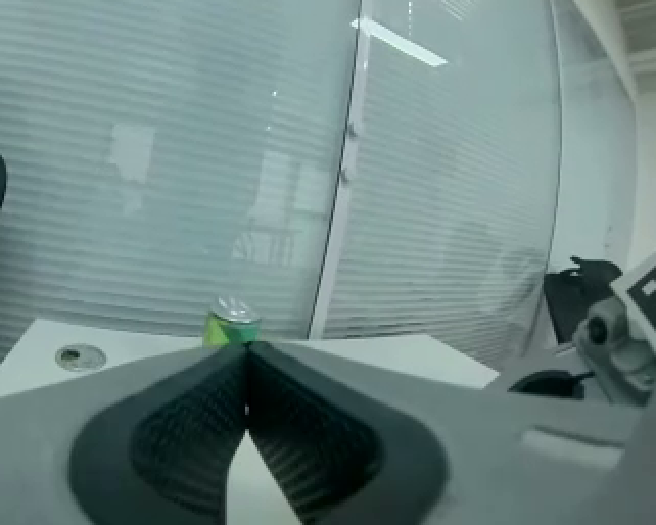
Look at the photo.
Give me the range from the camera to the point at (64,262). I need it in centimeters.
38.8 cm
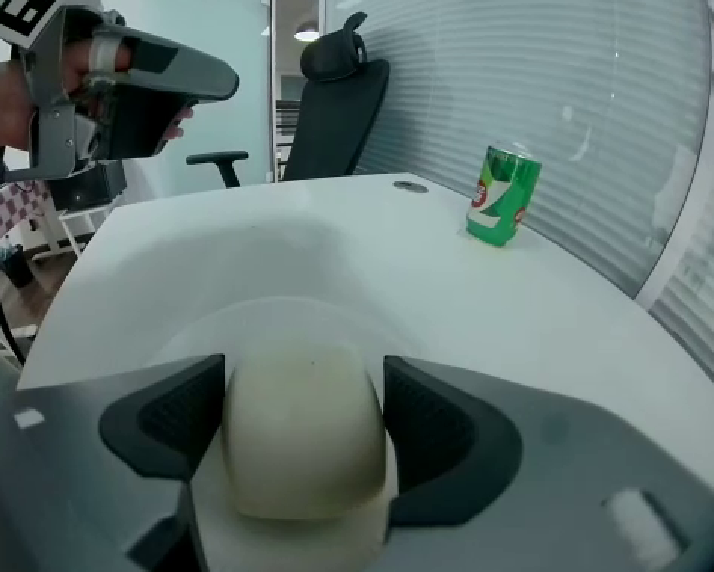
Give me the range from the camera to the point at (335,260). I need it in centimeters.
20.3 cm
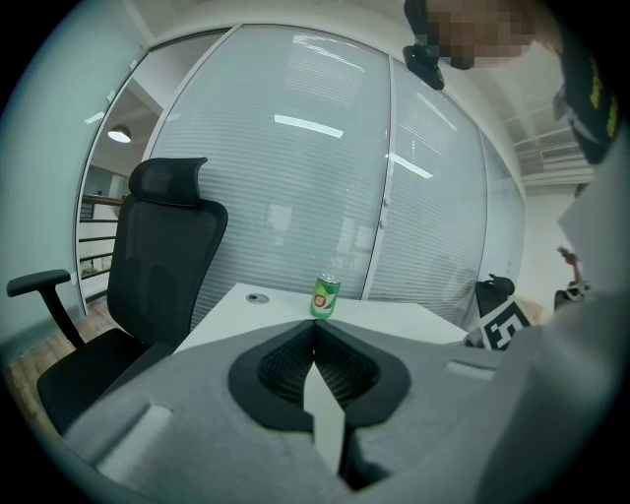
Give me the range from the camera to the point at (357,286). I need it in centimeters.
61.8 cm
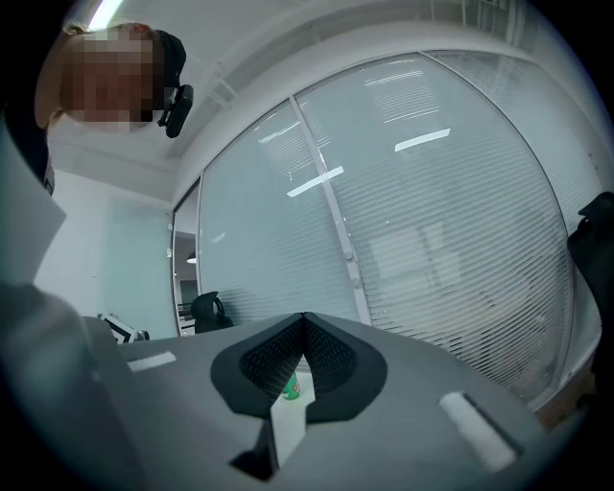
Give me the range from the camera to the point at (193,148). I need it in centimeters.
154.3 cm
